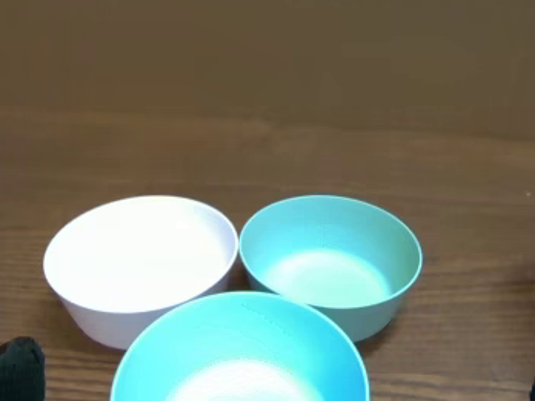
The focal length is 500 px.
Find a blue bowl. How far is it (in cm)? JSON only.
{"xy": [239, 387], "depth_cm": 27.8}
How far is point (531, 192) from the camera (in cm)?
49.9
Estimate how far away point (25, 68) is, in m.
0.612
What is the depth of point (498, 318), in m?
0.345
